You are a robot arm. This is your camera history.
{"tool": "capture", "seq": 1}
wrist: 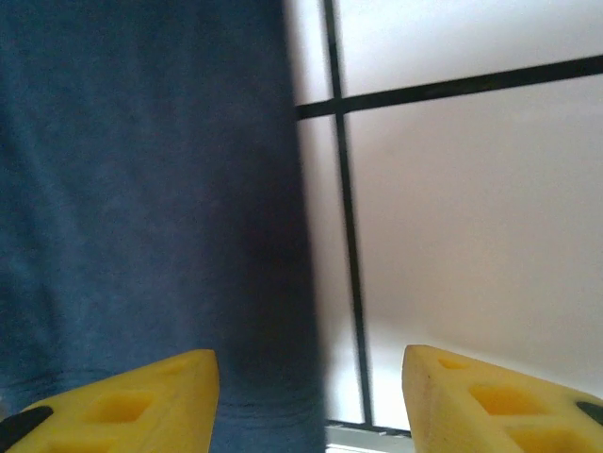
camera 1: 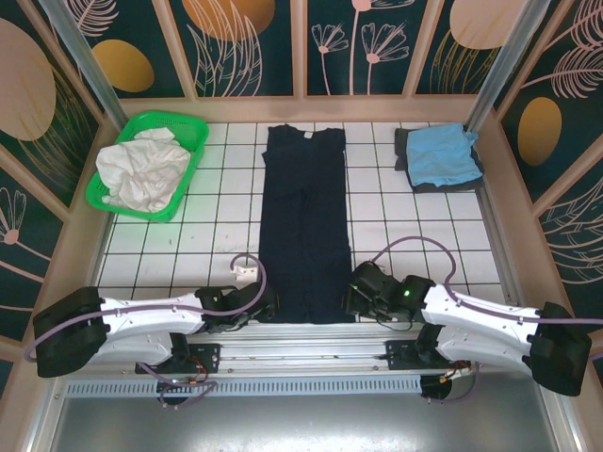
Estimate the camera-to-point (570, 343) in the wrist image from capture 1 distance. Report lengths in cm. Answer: 9.2 cm
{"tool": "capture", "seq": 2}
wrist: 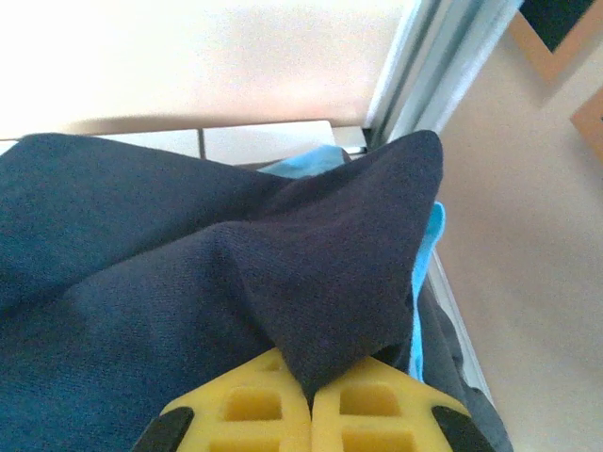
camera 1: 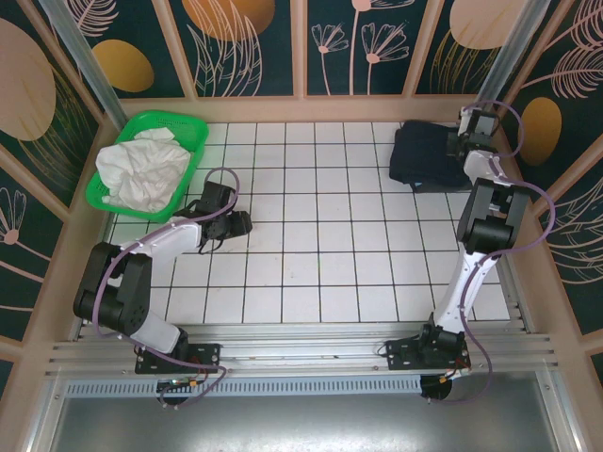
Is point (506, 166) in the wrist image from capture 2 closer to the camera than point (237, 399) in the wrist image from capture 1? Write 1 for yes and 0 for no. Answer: 0
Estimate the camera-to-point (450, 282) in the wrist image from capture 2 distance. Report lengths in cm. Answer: 24.8 cm
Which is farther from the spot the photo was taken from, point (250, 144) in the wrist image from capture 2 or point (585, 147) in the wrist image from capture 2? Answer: point (250, 144) in the wrist image from capture 2
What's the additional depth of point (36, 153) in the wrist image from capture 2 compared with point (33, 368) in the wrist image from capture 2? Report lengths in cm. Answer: 6.8 cm
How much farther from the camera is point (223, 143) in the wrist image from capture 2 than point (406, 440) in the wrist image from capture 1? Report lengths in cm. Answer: 14.9 cm
